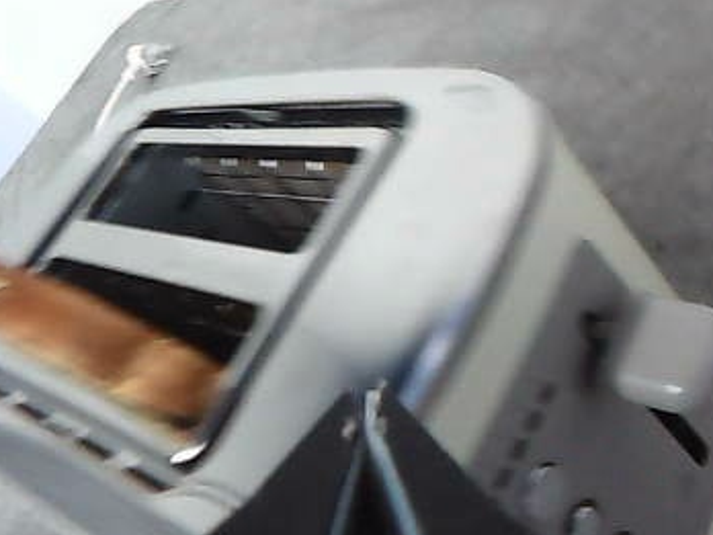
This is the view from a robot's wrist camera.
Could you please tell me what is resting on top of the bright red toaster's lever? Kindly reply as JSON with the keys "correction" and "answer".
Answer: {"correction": "The toaster is not bright red; it is a pale, whitish colour.", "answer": "Nothing appears to be resting on the lever."}
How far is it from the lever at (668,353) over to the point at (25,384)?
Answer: 19.3 cm.
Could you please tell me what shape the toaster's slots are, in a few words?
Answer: Long and rectangular
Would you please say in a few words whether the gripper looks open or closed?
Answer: It looks closed
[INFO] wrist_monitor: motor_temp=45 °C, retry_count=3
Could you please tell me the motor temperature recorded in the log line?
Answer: The log line records a motor temperature of 45 °C.
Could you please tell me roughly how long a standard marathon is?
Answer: A standard marathon is about 42.2 kilometres long.
